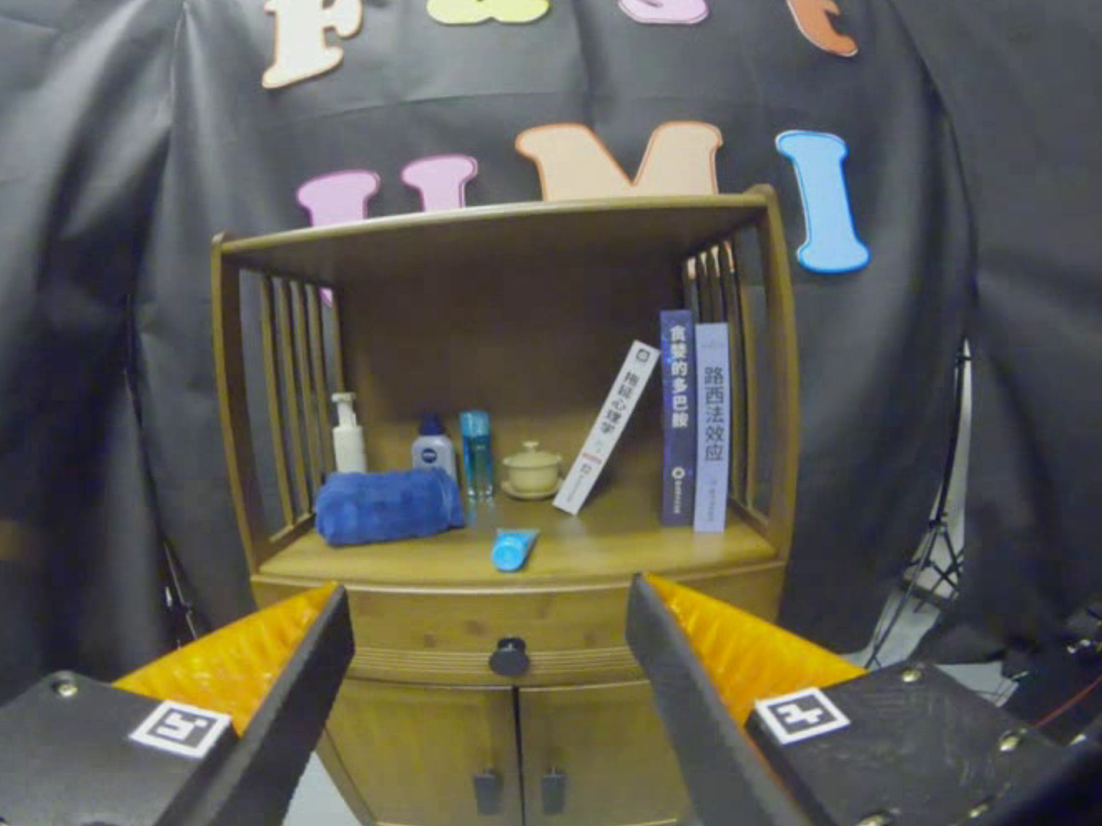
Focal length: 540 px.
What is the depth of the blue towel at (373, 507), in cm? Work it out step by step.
Physical size ≈ 16.7 cm
Edges: (317, 512), (461, 501)
Size in pixels = sqrt((461 - 317)^2 + (512 - 501)^2) = 144 px
Distance from the camera = focal length * physical size / size in pixels = 540 * 16.7 / 144 = 62.6 cm
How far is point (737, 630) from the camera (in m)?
0.107
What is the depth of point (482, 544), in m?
0.583
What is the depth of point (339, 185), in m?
0.833
